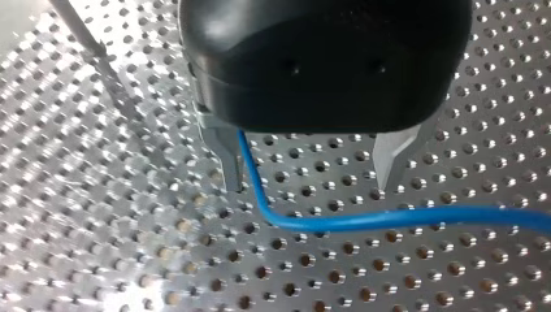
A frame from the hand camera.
How much distance separates the camera from the point at (152, 213)?
A: 10.2in
B: 16.0in
C: 25.2in
Answer: A
Depth reading at the point at (358, 298)?
A: 9.2in
B: 67.1in
C: 34.6in
D: 17.9in
Answer: A
Is the point at (131, 229) more remote from the camera than the point at (68, 37)?
A: Yes
B: No
Answer: B
Give me the range from the camera to the point at (52, 151).
A: 10.9in
B: 6.0in
C: 35.3in
D: 19.6in
Answer: A
